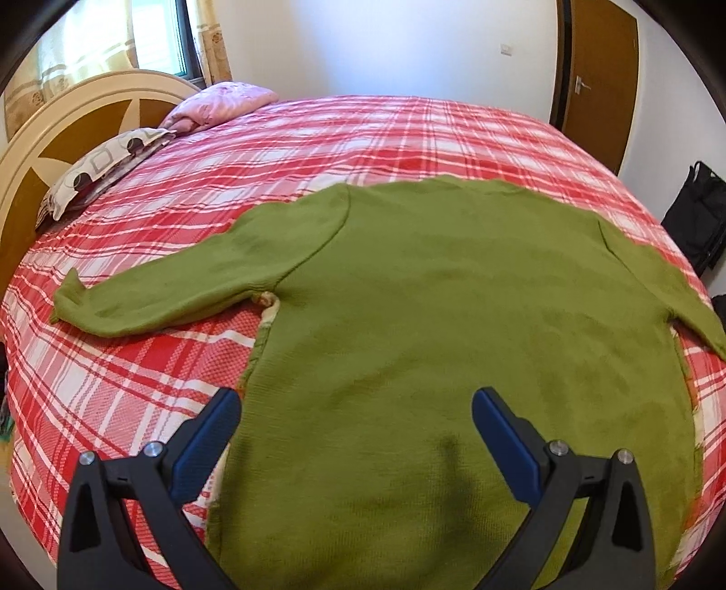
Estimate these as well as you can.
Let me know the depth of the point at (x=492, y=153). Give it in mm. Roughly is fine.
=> 404
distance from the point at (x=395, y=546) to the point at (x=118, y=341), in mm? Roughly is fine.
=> 257
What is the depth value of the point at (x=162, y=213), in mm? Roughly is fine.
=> 342
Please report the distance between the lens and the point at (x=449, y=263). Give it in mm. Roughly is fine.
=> 211
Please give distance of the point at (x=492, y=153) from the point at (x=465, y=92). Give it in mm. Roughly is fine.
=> 1801
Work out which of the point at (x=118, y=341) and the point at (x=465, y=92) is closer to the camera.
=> point at (x=118, y=341)
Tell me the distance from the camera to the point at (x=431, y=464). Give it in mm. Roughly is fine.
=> 119
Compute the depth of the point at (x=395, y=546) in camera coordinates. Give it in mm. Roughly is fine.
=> 95
